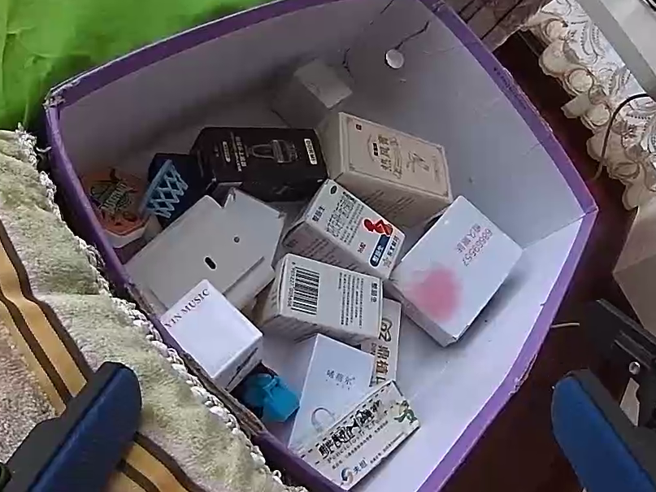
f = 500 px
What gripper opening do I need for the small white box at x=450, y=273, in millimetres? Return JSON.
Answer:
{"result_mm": 65}
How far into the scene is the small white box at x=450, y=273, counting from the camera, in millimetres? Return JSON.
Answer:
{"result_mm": 339}
